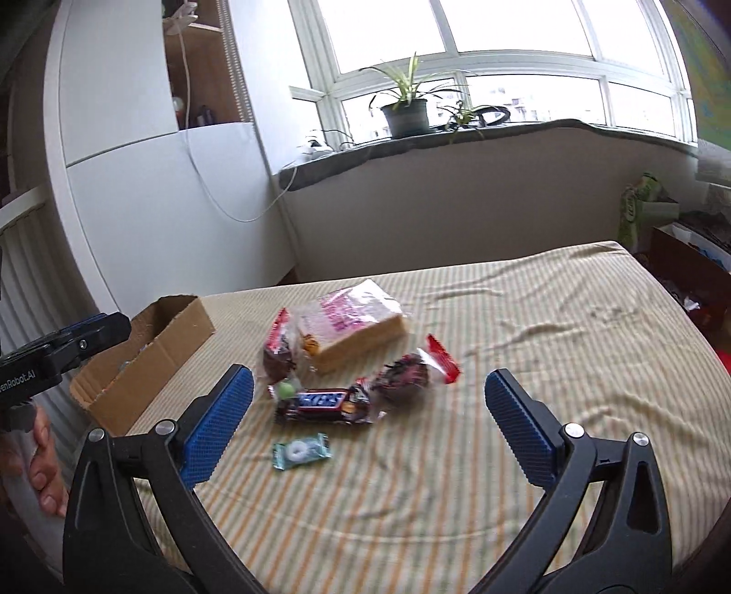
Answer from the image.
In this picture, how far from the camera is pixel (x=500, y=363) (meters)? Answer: 0.221 meters
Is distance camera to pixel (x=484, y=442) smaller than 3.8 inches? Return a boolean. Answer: false
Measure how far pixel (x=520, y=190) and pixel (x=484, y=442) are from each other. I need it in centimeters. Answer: 69.6 centimeters
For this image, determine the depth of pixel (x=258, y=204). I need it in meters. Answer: 0.774 meters
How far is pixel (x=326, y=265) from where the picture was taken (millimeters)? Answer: 935 millimeters
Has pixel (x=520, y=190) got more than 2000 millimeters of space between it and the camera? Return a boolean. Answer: false
